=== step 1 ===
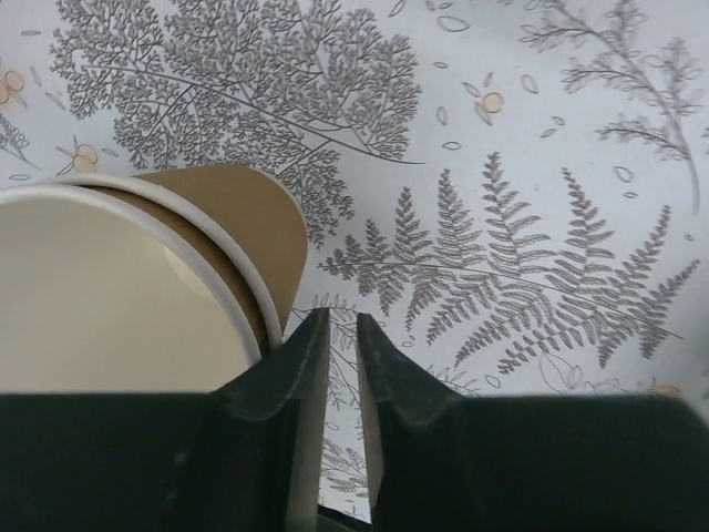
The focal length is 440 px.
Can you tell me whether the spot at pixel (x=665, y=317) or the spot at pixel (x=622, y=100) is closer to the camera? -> the spot at pixel (x=622, y=100)
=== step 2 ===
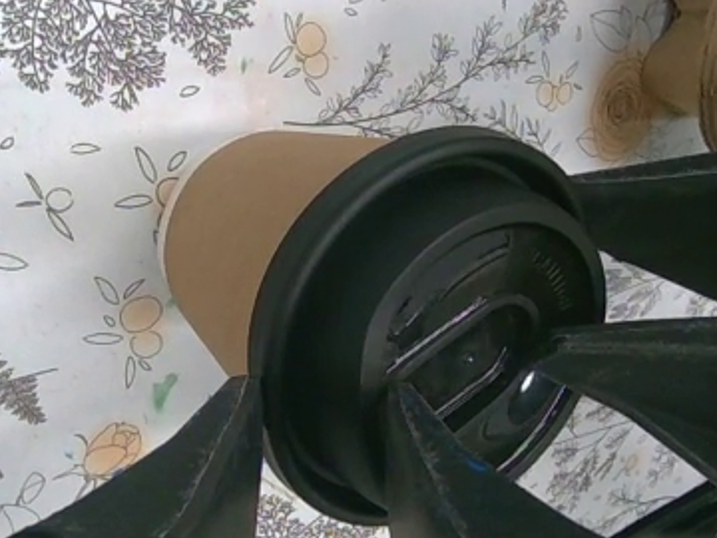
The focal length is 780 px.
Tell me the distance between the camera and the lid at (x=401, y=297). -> roughly 13.8 centimeters
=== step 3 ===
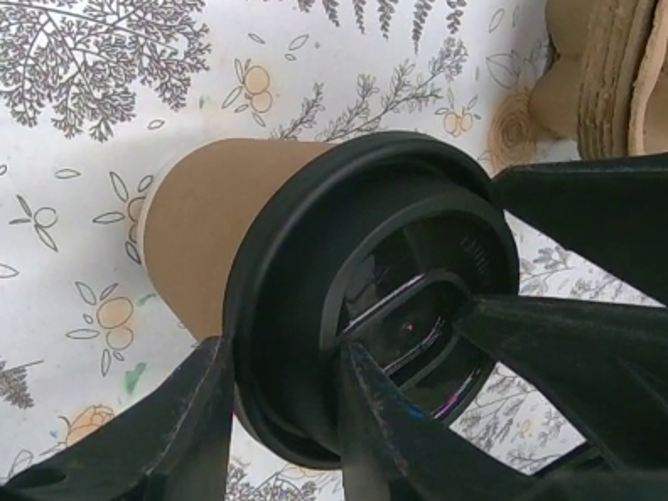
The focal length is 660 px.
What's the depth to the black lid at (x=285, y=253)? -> roughly 14.2 centimeters
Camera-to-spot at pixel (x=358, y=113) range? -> roughly 26.7 centimeters
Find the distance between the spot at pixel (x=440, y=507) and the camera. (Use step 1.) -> roughly 4.1 centimeters
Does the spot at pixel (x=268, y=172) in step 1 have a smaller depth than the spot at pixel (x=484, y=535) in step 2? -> no
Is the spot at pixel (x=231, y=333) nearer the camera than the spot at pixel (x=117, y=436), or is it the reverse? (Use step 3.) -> the spot at pixel (x=117, y=436)
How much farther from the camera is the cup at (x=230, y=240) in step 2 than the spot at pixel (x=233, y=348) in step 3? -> 3.2 centimeters
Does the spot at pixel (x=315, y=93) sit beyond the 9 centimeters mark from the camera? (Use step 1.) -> yes
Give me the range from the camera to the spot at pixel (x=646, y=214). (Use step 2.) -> roughly 18.6 centimeters
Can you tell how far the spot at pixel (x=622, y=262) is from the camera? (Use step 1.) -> roughly 18.2 centimeters
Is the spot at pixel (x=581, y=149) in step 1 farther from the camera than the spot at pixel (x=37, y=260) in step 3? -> no
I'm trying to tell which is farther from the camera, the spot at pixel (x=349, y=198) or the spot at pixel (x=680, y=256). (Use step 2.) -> the spot at pixel (x=680, y=256)
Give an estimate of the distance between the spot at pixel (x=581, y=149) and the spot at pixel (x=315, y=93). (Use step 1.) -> roughly 10.6 centimeters
